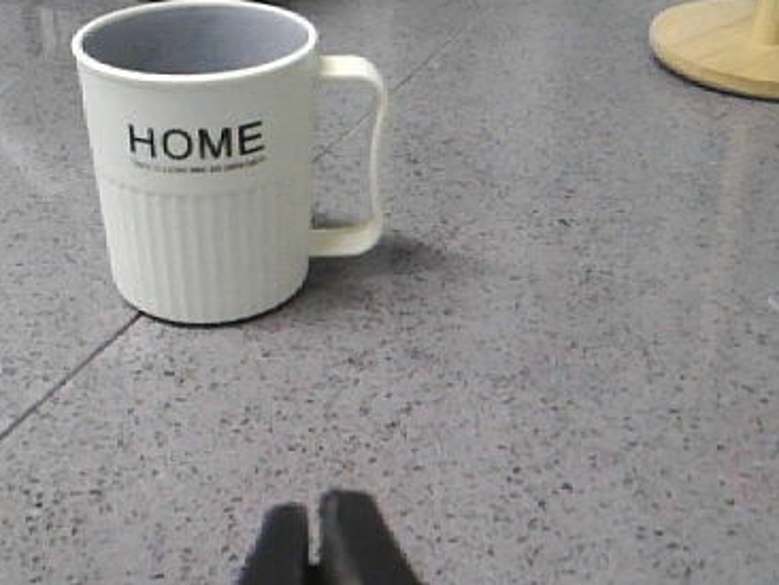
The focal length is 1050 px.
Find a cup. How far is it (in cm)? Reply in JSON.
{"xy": [196, 86], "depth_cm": 32.4}
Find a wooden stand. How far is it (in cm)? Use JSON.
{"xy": [769, 47], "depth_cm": 57.8}
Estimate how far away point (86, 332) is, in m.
0.378
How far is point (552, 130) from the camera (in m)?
0.522
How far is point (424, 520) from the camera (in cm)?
29.9
